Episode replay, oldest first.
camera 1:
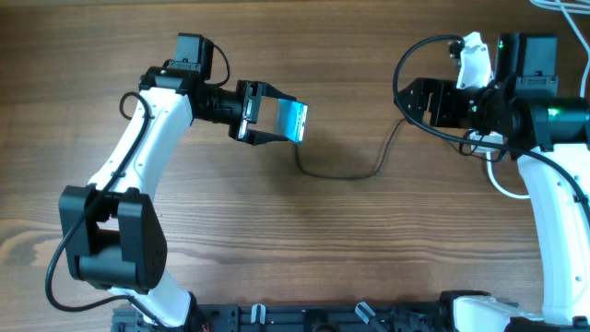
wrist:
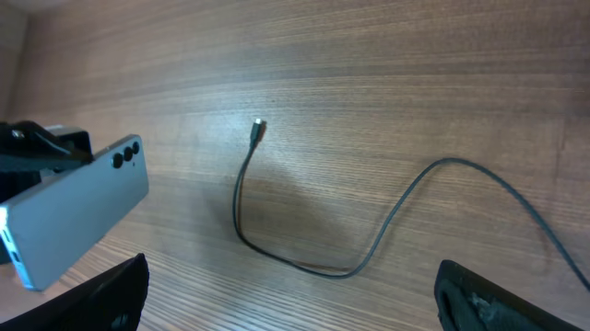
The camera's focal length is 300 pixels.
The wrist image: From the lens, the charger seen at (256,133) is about 411 mm away.
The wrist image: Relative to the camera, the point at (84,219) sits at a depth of 242 mm.
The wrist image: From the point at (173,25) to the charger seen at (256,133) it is 289 mm.
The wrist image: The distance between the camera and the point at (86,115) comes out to 605 mm.
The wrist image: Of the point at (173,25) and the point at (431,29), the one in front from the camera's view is the point at (431,29).
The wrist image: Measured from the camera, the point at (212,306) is 407 mm away.
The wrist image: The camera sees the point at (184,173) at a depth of 465 mm.
